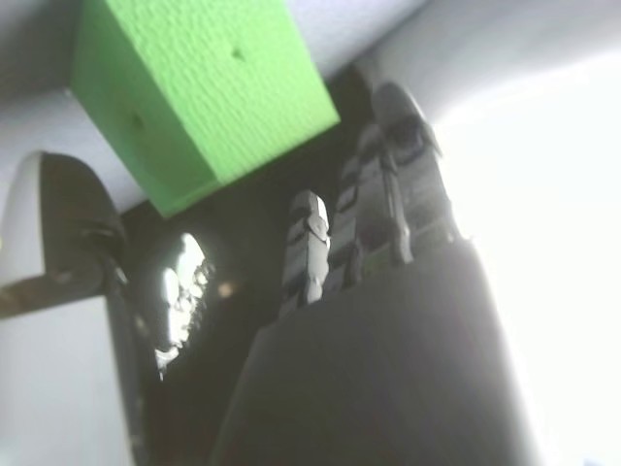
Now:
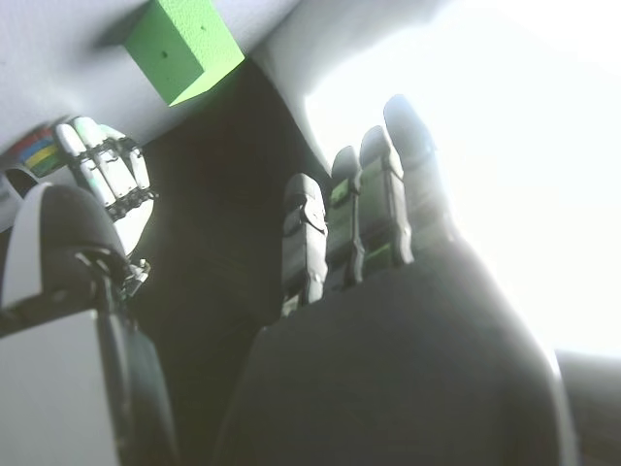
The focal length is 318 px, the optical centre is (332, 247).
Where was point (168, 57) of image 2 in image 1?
[145, 128]
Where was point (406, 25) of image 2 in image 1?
out of view
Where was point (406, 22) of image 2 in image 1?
out of view
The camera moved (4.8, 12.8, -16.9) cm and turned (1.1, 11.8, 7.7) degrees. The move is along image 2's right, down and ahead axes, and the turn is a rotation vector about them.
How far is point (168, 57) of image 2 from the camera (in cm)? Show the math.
In image 1: (145, 128)
Lens distortion: small
With the camera's turn undone = (145, 128) rotated by (-1.1, -11.8, -7.7) degrees = (28, 151)
Parallax in x = 28 - 168 = -140 px
Pixels from centre = 28 - 332 = -304 px
Depth = (focal length * move right - pixels from centre * move ahead) / parallax = (318 * 4.8 - (-304) * (-16.9)) / (-140) = (1526.4 - 5137.6) / (-140) = -3611.2 / (-140) = 25.8 cm
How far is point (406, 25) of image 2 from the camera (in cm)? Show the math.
In image 1: out of view, so can't triangulate
Depth ~ 42.5 cm
